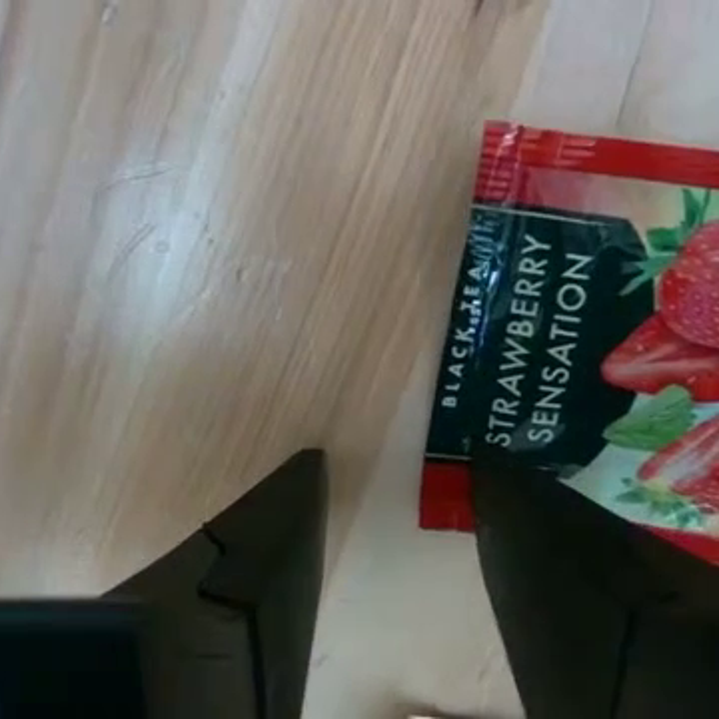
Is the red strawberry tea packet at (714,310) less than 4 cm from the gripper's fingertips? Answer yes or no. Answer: No
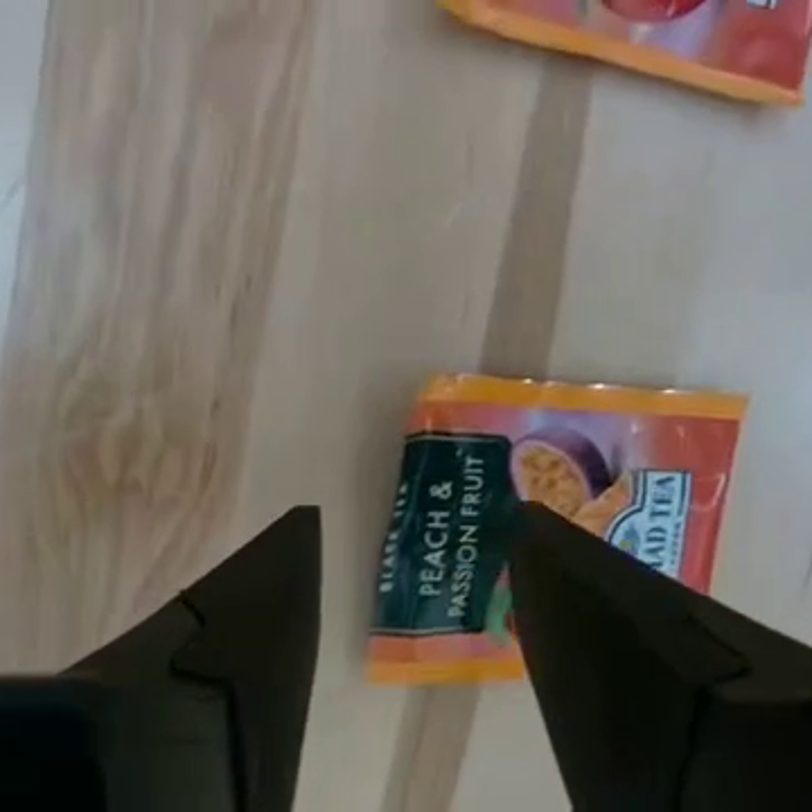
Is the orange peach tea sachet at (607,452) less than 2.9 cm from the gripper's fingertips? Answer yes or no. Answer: No
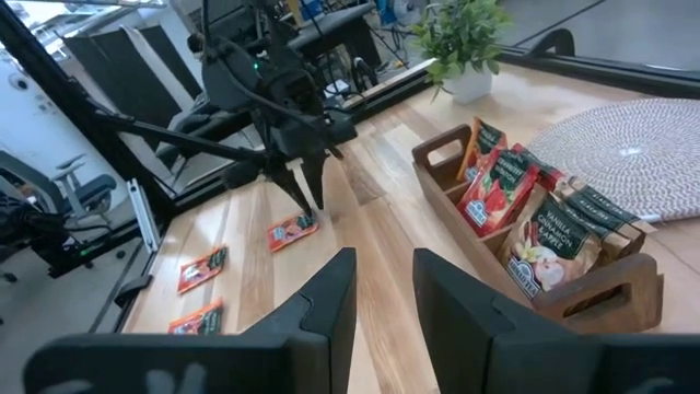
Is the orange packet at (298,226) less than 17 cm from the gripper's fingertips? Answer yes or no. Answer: No
